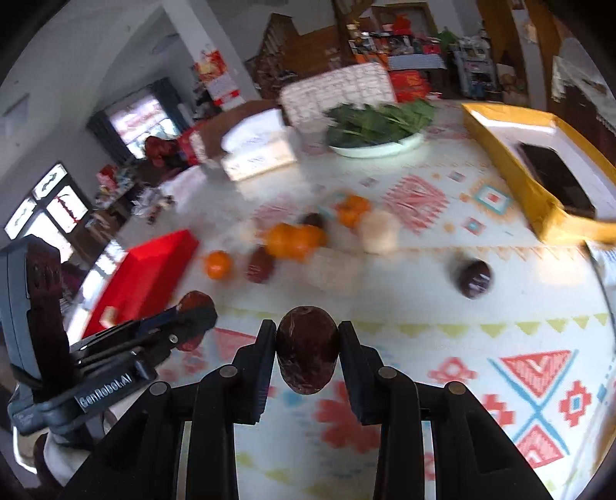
The camera is separated from the surface at <317, 444> by 11.8cm.
Relative to the camera, the surface at <359, 251> sits at a depth of 21.0cm.
From the viewpoint of this photo, the surface at <353, 205> is 21.2cm away.
In terms of distance to the camera, between the surface at <198, 244> and the surface at <349, 331> the larger belongs to the surface at <198, 244>.
A straight line from the surface at <349, 331> to the surface at <305, 195> would be 24.2cm long.
In this image, the depth of the surface at <305, 195> is roughly 31.1cm.
Along the camera's viewing axis, the surface at <328, 178> is 31.9cm out.
